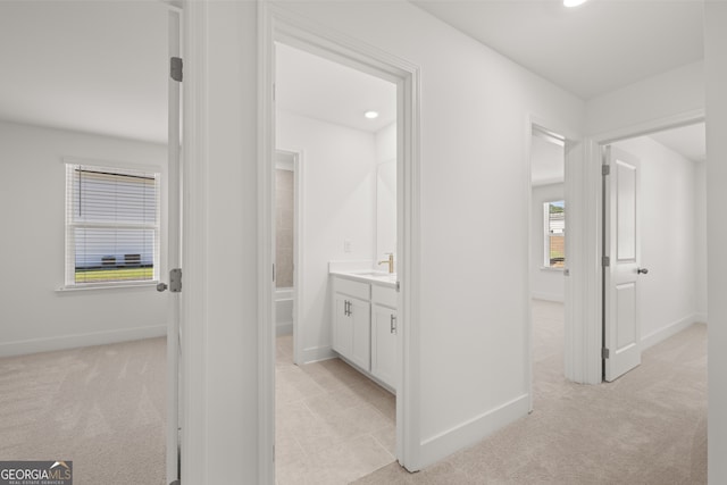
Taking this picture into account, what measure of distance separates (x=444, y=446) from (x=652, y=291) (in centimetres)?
370

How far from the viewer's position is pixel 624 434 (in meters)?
2.11

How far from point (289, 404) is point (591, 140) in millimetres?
3312

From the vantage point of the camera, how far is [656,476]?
5.66 ft

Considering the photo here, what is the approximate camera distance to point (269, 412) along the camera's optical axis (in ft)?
4.45

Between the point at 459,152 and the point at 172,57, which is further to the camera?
the point at 459,152

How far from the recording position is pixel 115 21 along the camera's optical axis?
1618mm

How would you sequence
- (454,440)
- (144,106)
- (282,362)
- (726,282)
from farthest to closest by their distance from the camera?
(282,362), (454,440), (144,106), (726,282)

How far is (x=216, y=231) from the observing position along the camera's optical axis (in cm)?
129

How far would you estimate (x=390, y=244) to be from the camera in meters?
3.56

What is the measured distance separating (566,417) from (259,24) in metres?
2.95

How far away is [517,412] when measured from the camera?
2.29 meters

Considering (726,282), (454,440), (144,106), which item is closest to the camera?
(726,282)

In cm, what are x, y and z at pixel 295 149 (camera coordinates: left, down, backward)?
(67, -92, -329)

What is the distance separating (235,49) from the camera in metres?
1.32

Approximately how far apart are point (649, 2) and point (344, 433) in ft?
9.96

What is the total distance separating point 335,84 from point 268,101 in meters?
1.51

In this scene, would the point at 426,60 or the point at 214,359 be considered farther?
the point at 426,60

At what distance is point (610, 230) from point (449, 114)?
200 cm

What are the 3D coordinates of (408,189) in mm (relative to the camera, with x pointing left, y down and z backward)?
(-246, -293, -1821)

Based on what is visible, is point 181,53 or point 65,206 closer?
point 181,53

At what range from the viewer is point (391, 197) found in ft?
11.6

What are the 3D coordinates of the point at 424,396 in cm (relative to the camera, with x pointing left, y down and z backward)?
(-33, 85, -183)
